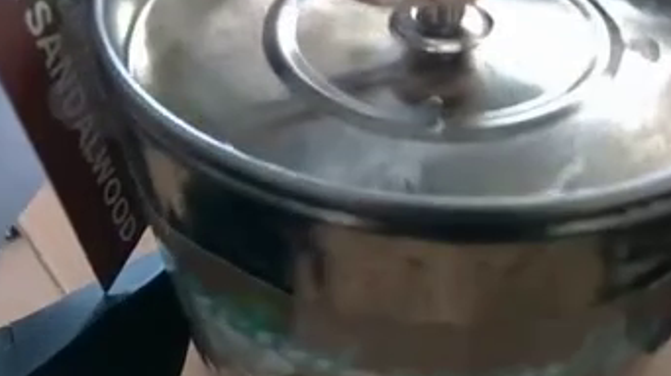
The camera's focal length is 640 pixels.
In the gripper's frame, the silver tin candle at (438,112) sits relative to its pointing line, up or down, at 0.038 m up.
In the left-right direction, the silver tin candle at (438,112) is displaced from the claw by 0.005 m to the left.
